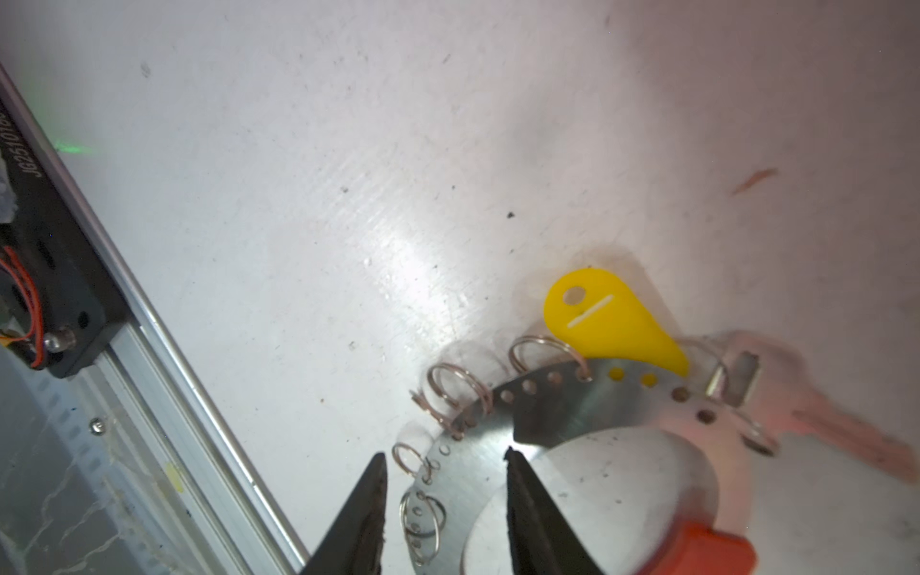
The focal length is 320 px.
**Suppose the yellow tag seen at column 612, row 324 gets nudged to the left in the picture; would it end up more centred?**
yes

**A mislabeled point sits on the yellow-tag key seen at column 796, row 398 although it was supposed to mark the yellow tag seen at column 612, row 324. Is the mistake an offset to the left or right?**
right

**Which edge of the image, left or right, is the yellow-tag key seen at column 796, row 398 closer to than the gripper is?**
right

